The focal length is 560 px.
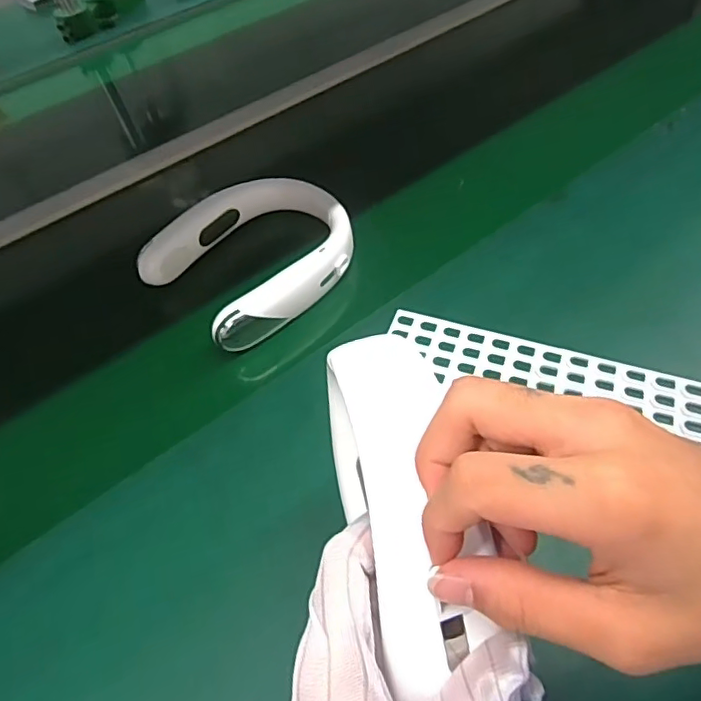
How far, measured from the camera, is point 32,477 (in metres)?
0.52

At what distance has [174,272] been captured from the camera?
609 mm

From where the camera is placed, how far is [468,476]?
0.573ft

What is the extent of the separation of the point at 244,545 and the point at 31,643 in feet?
0.52

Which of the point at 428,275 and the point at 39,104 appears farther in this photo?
the point at 39,104

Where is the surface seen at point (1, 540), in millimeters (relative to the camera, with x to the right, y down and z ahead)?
(-287, 151, 500)

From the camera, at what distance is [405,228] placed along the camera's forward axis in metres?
0.64

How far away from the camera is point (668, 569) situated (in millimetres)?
160

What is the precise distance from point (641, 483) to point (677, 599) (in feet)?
0.12

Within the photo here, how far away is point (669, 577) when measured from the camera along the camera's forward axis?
16.1 cm

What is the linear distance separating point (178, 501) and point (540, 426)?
349 millimetres

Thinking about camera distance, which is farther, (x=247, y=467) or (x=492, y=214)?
(x=492, y=214)

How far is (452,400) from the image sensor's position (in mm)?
194

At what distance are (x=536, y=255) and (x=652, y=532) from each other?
1.547 feet

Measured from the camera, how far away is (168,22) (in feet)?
3.62

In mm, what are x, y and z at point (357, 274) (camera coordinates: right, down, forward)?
(9, -90, 623)

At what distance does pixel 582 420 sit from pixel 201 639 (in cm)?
35.2

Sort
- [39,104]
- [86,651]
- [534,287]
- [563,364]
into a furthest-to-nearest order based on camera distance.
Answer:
1. [39,104]
2. [534,287]
3. [563,364]
4. [86,651]

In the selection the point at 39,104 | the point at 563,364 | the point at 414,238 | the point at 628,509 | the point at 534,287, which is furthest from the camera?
the point at 39,104

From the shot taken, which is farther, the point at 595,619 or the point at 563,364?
the point at 563,364

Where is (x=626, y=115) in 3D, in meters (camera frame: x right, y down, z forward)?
(0.352, -0.302, 0.668)

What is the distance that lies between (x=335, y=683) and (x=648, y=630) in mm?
100

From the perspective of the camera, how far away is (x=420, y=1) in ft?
4.82
